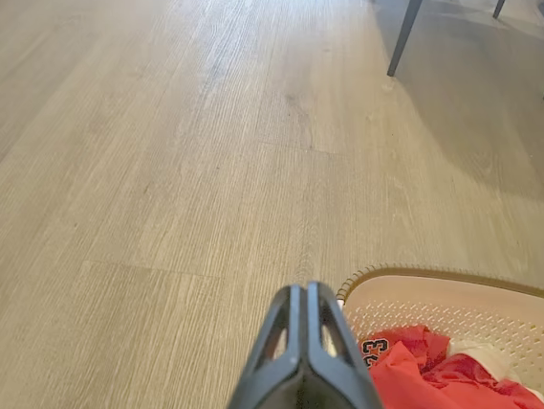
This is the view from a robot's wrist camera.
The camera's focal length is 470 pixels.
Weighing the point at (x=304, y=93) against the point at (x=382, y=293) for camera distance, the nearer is the point at (x=382, y=293).
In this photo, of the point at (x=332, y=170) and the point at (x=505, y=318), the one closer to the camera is the point at (x=505, y=318).
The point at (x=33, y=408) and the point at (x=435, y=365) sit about 0.44 m from each other.
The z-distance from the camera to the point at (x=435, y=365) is 0.51 m.
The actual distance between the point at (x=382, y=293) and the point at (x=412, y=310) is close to 0.05 m.
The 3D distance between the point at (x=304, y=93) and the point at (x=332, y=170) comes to 0.24 m.
